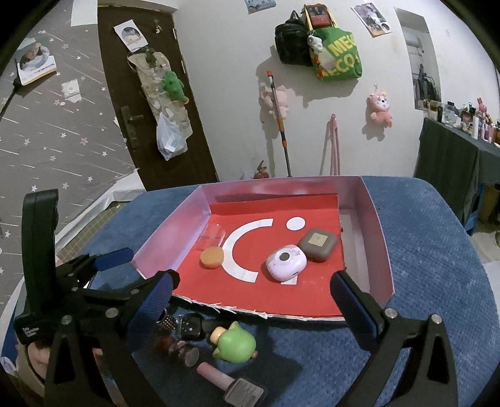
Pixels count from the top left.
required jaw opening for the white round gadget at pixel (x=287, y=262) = 51 mm
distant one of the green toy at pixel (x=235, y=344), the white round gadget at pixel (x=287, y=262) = the white round gadget
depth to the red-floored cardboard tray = 372 mm
